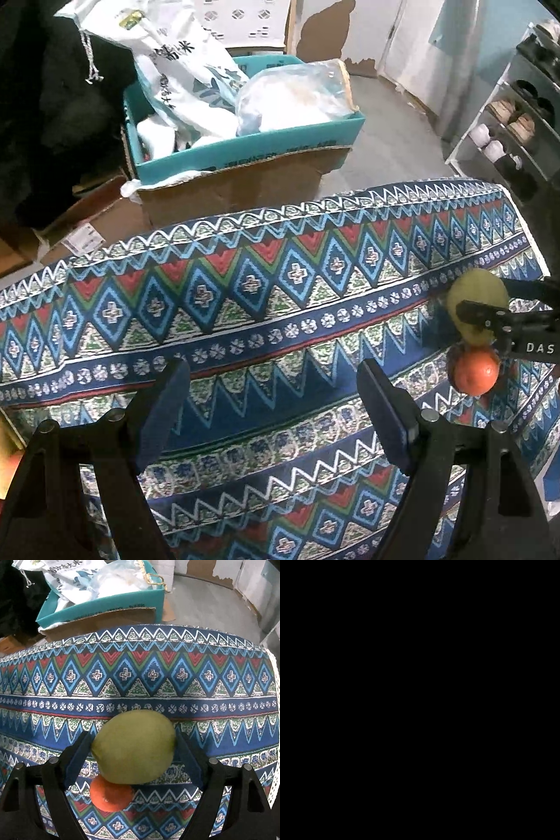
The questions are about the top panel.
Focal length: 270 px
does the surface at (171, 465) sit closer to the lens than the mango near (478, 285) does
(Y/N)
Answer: Y.
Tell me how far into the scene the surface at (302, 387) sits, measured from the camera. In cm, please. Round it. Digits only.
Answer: 18
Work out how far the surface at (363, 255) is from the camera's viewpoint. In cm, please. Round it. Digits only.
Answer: 22
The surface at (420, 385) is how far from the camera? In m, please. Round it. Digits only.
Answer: 0.19
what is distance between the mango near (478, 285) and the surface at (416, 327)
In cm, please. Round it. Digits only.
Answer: 7
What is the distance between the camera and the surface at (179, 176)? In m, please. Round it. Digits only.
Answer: 0.29
